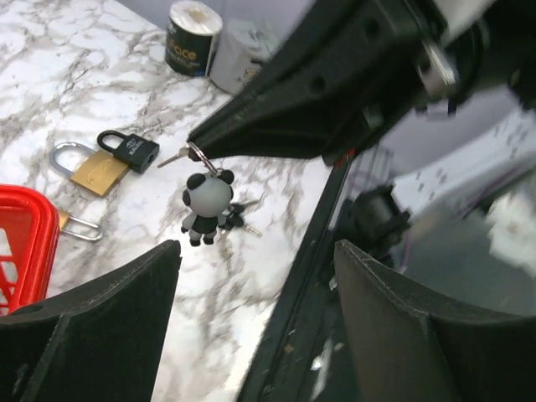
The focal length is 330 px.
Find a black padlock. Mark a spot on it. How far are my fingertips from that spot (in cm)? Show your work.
Where the fingertips would meet: at (256, 246), depth ≈ 14.9 cm
Black padlock: at (136, 151), depth ≈ 50.4 cm
Forward = object depth − fingertip depth = 50.4 − 14.9 = 35.5 cm
Right of the fingertips ≈ -19.9 cm
Down from the fingertips ≈ -10.2 cm
Straight-line distance = √(forward² + right² + down²) = √(35.5² + (-19.9)² + (-10.2)²) = 42.0 cm
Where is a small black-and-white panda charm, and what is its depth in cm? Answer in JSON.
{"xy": [207, 196], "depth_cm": 18.7}
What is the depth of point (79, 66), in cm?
58.1
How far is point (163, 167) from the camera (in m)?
0.538
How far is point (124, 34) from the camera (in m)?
0.666
